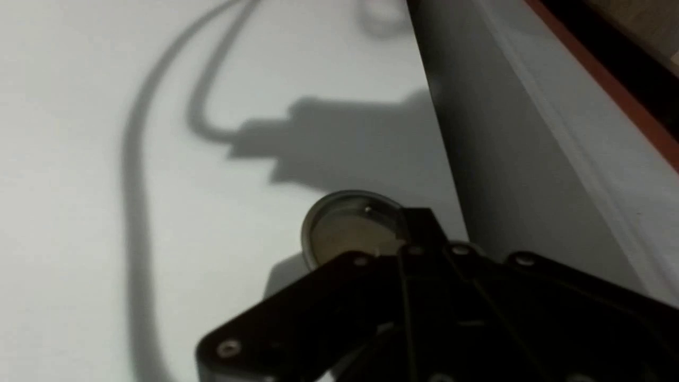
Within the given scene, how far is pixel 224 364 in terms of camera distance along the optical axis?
80 millimetres

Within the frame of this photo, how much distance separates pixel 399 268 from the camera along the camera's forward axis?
4.62 inches

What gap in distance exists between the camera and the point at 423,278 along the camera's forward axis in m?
0.104

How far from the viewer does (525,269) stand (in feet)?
0.379

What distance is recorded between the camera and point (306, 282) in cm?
10.9

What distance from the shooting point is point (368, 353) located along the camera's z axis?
88 mm

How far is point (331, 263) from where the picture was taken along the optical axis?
119mm

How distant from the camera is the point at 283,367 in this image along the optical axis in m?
0.087
